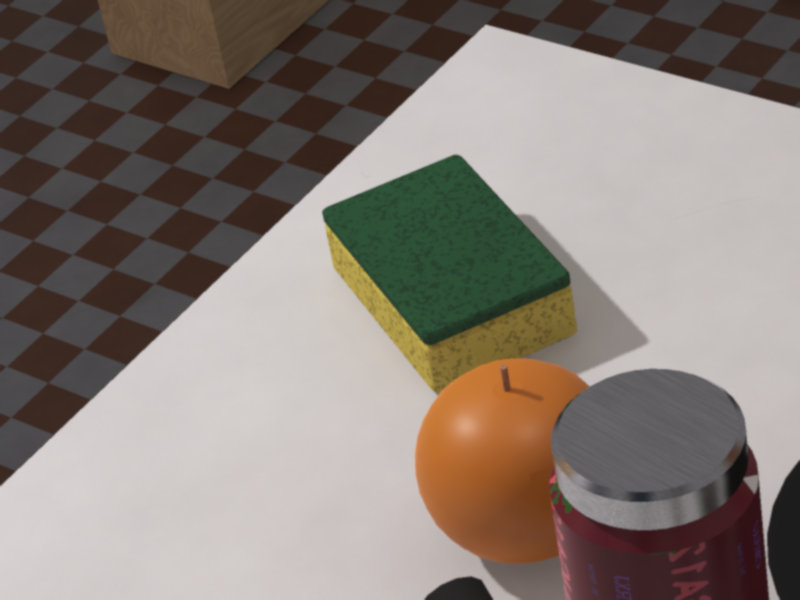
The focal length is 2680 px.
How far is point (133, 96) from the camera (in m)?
2.800
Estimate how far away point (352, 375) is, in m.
1.020
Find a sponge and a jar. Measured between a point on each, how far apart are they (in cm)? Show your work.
Sponge: at (449, 271), depth ~ 101.0 cm
Jar: at (657, 492), depth ~ 75.1 cm
Gap across the image ~ 8.4 cm
Depth gap = 101.0 - 75.1 = 25.9 cm
Total distance = sqrt(gap across the image**2 + depth gap**2) = sqrt(8.4**2 + 25.9**2) = 27.2 cm
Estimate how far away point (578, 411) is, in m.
0.781
